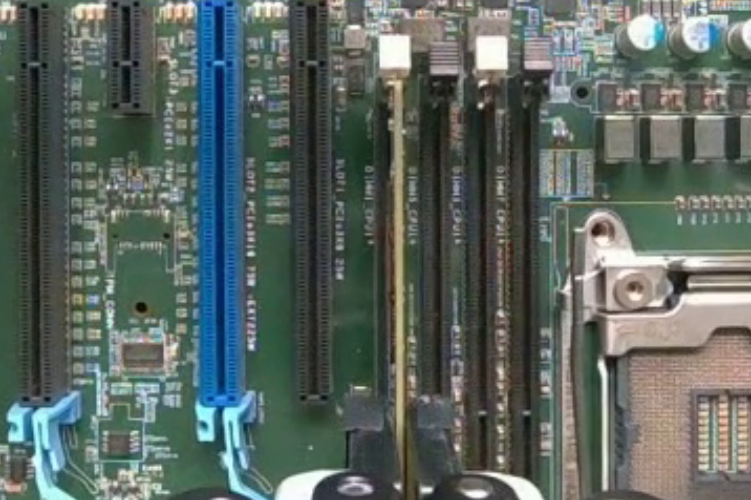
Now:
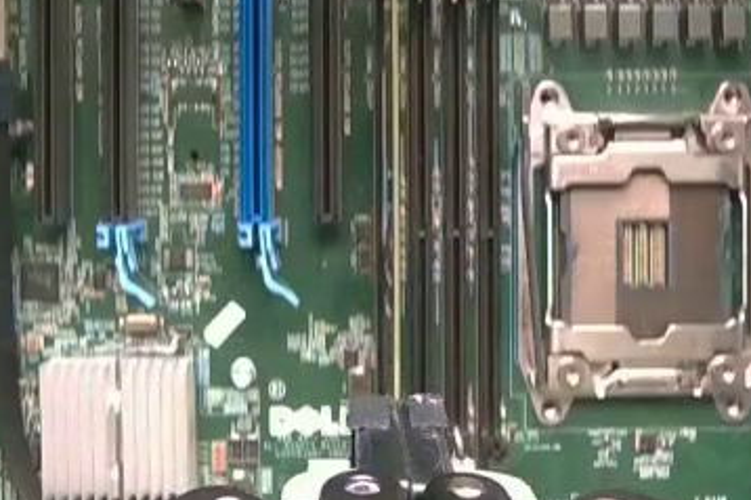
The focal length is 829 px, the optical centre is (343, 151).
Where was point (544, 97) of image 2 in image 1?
[596, 231]
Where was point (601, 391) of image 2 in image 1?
out of view
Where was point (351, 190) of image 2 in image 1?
[345, 352]
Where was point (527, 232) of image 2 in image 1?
[574, 406]
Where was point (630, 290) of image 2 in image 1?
[707, 483]
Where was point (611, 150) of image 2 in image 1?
[684, 303]
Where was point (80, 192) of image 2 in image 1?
out of view
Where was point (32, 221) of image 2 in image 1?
out of view
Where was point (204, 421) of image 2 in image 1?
out of view
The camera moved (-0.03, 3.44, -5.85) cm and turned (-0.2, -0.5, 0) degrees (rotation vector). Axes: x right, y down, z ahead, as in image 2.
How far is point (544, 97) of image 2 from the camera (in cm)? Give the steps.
In image 1: (596, 231)
Lens distortion: small
Corrected for the turn = (596, 231) rotated by (0.2, 0.5, 0) degrees = (604, 228)
Parallax in y = 228 - 97 = 131 px
Pixels from centre = 228 - 151 = 77 px
Depth = (focal length × move down - pixels from centre × move ahead) / parallax = (829 × 3.44 - 77 × (-5.85)) / 131 = (2851.76 - (-450.45)) / 131 = 3302.21 / 131 = 25.2 cm
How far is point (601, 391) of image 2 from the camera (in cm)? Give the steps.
In image 1: out of view, so can't triangulate
Estimated depth ≈ 24.5 cm
